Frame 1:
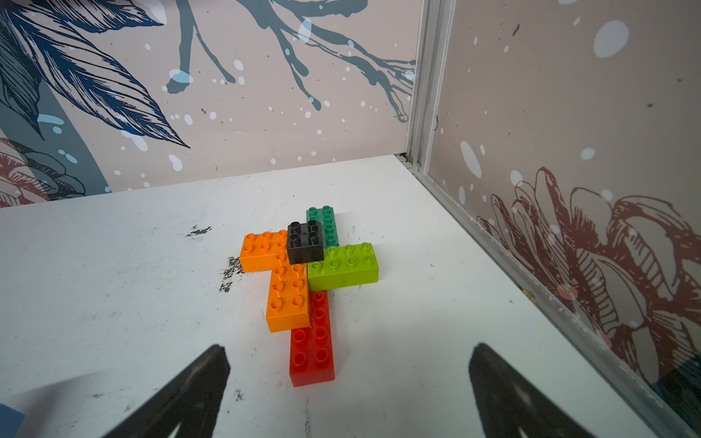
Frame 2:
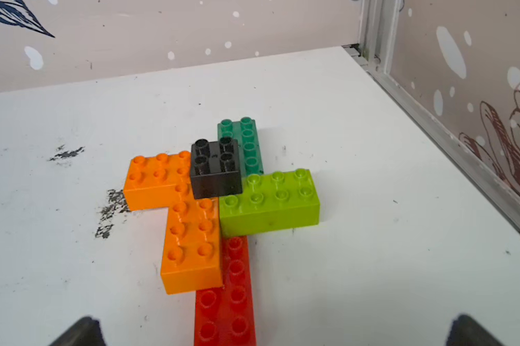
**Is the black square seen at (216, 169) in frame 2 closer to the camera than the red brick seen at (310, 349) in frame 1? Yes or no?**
No

